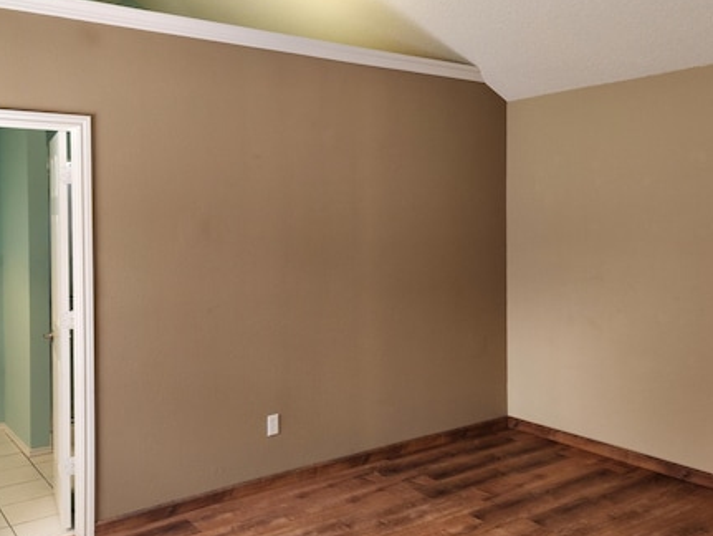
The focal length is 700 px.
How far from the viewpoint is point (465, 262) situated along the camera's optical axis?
15.6 ft

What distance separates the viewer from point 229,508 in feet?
11.9

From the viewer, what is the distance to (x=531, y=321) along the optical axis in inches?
192

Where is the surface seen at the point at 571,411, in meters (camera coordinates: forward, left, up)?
(4.66, -1.42, -0.94)

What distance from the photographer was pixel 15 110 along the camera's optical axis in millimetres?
2976

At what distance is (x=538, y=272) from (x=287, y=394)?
1.99 m

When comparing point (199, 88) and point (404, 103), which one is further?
point (404, 103)

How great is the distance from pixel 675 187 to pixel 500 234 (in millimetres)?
1274

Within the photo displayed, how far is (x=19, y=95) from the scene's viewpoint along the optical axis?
2.98 metres

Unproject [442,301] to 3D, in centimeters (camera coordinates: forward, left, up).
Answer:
(462, -57, -22)

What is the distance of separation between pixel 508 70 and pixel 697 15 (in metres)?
1.29

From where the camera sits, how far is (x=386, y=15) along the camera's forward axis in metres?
4.16

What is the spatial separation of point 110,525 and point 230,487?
2.10 ft

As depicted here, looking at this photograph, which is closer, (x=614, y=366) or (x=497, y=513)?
(x=497, y=513)

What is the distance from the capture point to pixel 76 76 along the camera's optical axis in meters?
3.13

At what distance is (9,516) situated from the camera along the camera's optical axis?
11.6ft

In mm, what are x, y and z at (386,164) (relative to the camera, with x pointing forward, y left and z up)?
(4278, -183, 637)

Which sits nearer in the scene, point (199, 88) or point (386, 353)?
point (199, 88)

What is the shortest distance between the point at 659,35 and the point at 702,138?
24.5 inches

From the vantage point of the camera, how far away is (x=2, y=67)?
2.93 metres

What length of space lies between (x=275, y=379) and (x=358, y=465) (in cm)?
82
